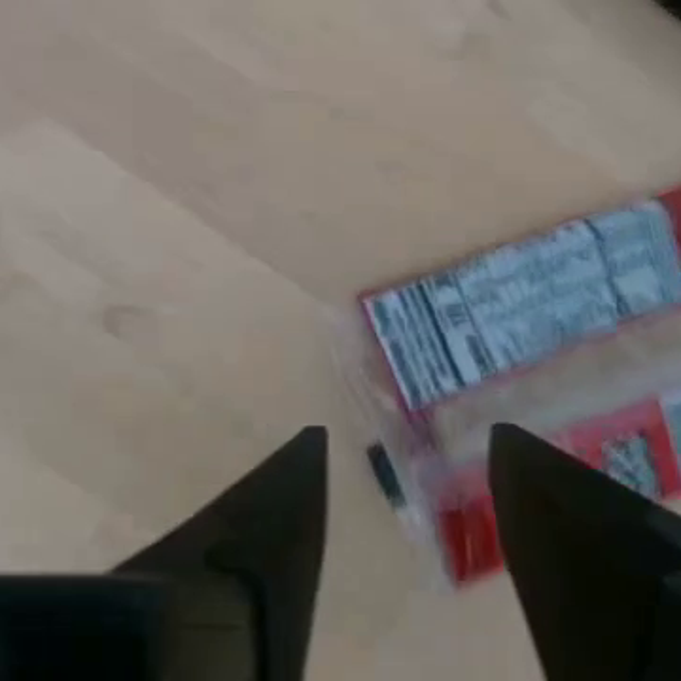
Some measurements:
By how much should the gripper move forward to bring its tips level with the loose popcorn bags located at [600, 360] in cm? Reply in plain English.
Measured along the approach axis, the fingertips are short of the loose popcorn bags located at [600, 360] by 9.6 cm.
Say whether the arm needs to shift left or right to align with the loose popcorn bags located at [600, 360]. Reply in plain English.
Relative to the end effector, the loose popcorn bags located at [600, 360] falls on the right.
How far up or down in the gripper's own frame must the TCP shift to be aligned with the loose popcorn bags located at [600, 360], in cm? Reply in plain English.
The up/down offset of the loose popcorn bags located at [600, 360] from the tool axis, in gripper coordinates, is 2.2 cm down.
